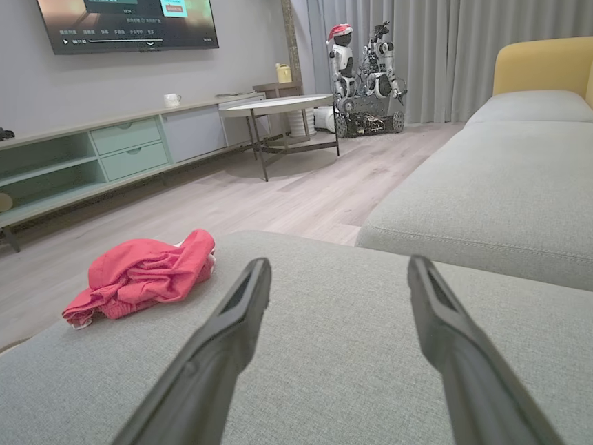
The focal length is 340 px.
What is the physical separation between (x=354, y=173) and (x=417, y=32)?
2.09 m

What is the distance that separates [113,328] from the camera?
42.6 centimetres

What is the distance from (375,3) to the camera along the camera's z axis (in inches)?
135.68

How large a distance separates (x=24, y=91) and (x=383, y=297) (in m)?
2.36

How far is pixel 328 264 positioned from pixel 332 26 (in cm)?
397.8

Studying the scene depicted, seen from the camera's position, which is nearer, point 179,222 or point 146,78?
point 179,222

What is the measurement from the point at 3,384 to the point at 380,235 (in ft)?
1.89

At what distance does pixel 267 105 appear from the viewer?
2242 mm

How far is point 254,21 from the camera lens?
320.6cm

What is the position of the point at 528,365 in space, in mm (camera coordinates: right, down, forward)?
(193, 119, 255)

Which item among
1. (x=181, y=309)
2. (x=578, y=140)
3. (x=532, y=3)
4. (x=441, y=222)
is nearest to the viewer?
(x=181, y=309)

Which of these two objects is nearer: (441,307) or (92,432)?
(441,307)

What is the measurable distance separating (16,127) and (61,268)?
38.18 inches

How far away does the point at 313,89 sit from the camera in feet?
13.40

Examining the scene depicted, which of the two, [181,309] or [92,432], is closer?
[92,432]

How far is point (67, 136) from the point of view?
2044 millimetres

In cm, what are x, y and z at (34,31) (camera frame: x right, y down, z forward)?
(-140.7, -102.7, 196.8)

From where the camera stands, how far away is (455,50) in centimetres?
319.1

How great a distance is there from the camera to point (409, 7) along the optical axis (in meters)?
3.28

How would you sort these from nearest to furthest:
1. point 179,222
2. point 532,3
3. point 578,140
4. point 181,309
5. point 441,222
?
point 181,309 < point 441,222 < point 578,140 < point 179,222 < point 532,3

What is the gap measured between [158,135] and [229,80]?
1.07 m

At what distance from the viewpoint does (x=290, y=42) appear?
3.38 meters

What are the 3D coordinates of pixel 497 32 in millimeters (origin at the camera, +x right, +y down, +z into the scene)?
(1817, -1734, 2936)
